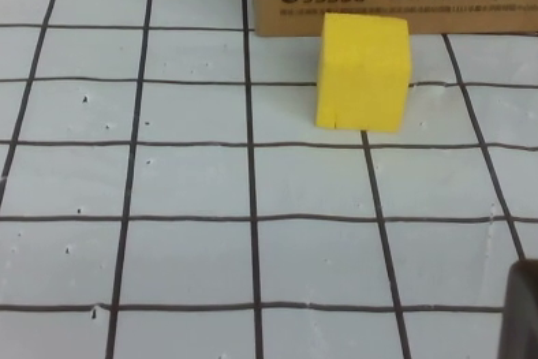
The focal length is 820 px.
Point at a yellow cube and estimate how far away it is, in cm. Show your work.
Position in the image: (363, 71)
Edges: (361, 129), (368, 15)
Size in the image = sqrt((368 - 361)^2 + (129 - 15)^2) = 114 px
Physical size: about 5.0 cm
Depth = focal length * physical size / size in the image = 820 * 5.0 / 114 = 36.0 cm
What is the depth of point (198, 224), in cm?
31.4
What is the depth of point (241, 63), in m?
0.388
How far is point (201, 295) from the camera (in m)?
0.290
